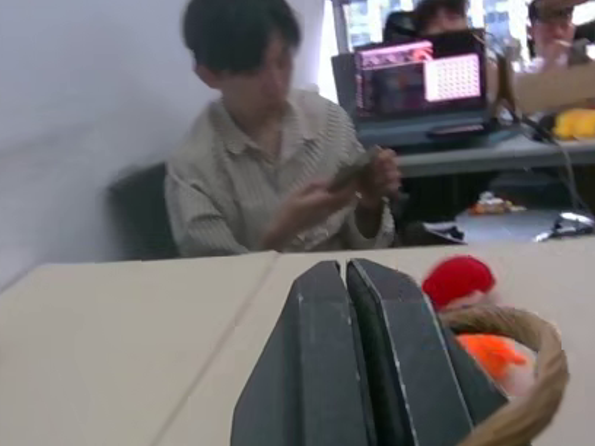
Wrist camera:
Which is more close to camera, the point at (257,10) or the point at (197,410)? The point at (197,410).
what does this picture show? a gripper over a light-coloured table in a room where people are sitting in the background.
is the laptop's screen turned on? yes, it's lit up
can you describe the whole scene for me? a dark gripper reaches over a pale table toward a tan, rope-like loop with red and orange items by it. behind the table, someone in a striped shirt sits looking down at something in their hands. further back there's a laptop on a desk and a couple more people near a window.
